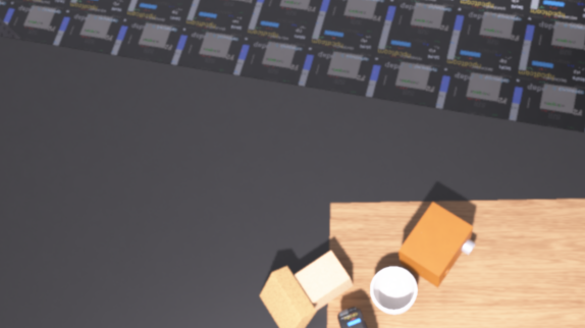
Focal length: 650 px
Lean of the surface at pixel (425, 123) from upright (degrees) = 90
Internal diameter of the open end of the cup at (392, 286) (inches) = 2.4
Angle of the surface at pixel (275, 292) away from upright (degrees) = 32
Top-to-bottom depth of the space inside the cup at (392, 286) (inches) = 1.9
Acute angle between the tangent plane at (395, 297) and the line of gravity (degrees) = 90
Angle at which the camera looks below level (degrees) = 65
